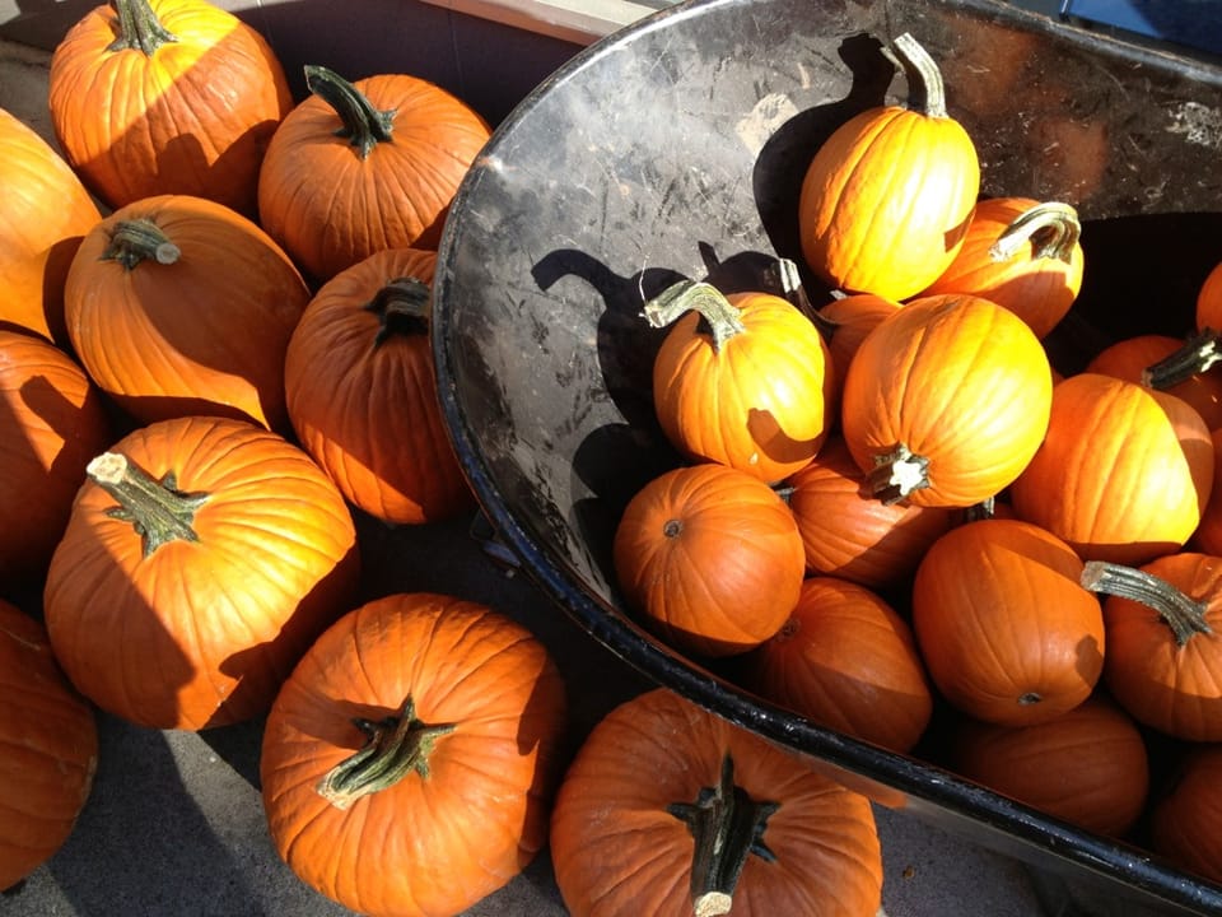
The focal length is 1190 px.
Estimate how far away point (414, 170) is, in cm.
116.6
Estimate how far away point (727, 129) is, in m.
1.01
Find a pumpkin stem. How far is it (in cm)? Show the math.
Pixel: (382, 757)
Edges: (323, 797), (452, 724)
Size in the image = sqrt((452 - 323)^2 + (797 - 724)^2) = 148 px
True size ≈ 10.7 cm
Distance from the camera = focal length * true size / size in the image = 1190 * 10.7 / 148 = 86.0 cm
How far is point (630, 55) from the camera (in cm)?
94.9
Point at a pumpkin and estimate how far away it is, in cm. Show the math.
Pixel: (196, 572)
Edges: (92, 699), (298, 450)
Size in the image = sqrt((298 - 92)^2 + (699 - 450)^2) = 323 px
True size ≈ 27.0 cm
Distance from the camera = focal length * true size / size in the image = 1190 * 27.0 / 323 = 99.5 cm
